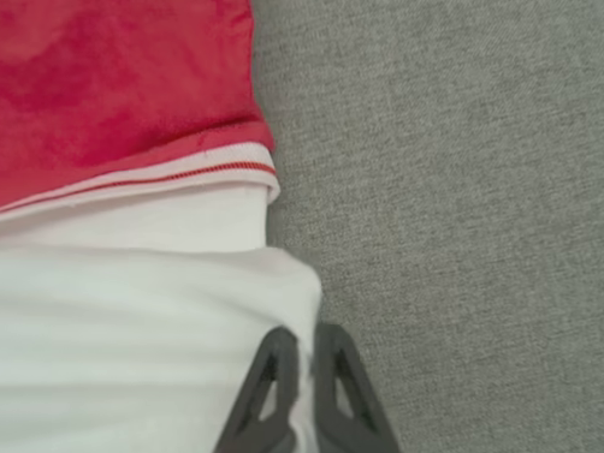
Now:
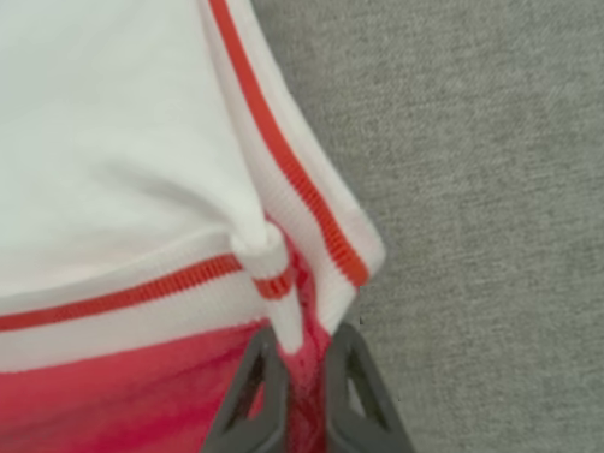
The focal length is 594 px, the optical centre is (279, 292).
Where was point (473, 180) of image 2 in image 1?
[398, 64]
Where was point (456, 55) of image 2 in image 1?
out of view
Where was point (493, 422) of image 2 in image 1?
[421, 232]
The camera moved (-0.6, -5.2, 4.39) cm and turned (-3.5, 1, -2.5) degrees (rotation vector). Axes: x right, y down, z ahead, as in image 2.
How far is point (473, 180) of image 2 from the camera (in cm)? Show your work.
Match in image 1: (398, 64)
Lens distortion: small
With the camera's turn undone = (398, 64) rotated by (3.5, -1, 2.5) degrees = (401, 28)
Disparity in y = 28 - 180 = -152 px
Pixels from centre = 28 - 292 = -264 px
Depth = (focal length * move down - pixels from centre * move ahead) / disparity = (594 * (-5.2) - (-264) * 4.39) / (-152) = (-3088.8 - (-1158.96)) / (-152) = -1929.84 / (-152) = 12.7 cm
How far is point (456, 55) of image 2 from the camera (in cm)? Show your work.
Match in image 1: out of view, so can't triangulate
Estimated depth ~ 12.7 cm
